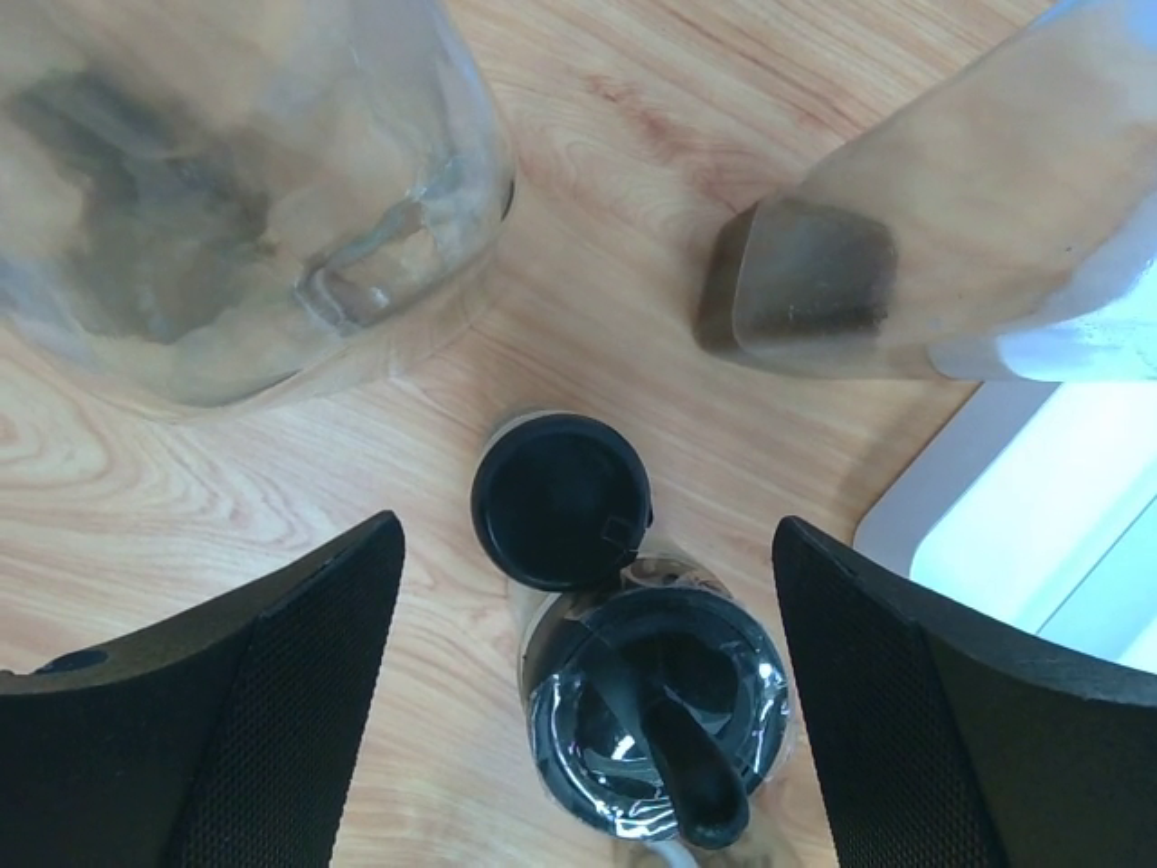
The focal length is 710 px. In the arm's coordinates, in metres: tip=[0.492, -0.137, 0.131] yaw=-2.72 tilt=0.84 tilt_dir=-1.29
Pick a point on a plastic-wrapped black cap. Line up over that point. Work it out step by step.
Plastic-wrapped black cap: at (561, 501)
Where the gripper would land: (576, 526)
Gap right in the picture ≈ -0.003 m
Gap up in the picture ≈ 0.006 m
Picture right, in the arm's axes = (cos(yaw), sin(yaw)) = (cos(-2.72), sin(-2.72)) = (-0.912, -0.409)
Picture up, in the arm's axes = (-sin(yaw), cos(yaw)) = (0.409, -0.912)
Move = gap right · picture right + gap up · picture up = -0.003 · (-0.912, -0.409) + 0.006 · (0.409, -0.912) = (0.005, -0.004) m
Target = tip + move = (0.492, -0.137) + (0.005, -0.004) = (0.497, -0.141) m
Length of the move = √(0.005² + (-0.004)²) = 0.006 m
Lined up already (within 0.02 m)? 0.006 < 0.02, so yes
